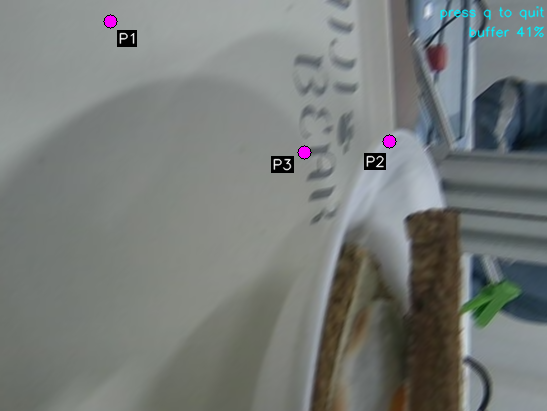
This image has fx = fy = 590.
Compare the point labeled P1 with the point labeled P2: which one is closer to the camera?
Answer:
The point labeled P1.
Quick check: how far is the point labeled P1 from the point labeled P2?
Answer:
9.7 cm.
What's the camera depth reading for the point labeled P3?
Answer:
26.3 cm.
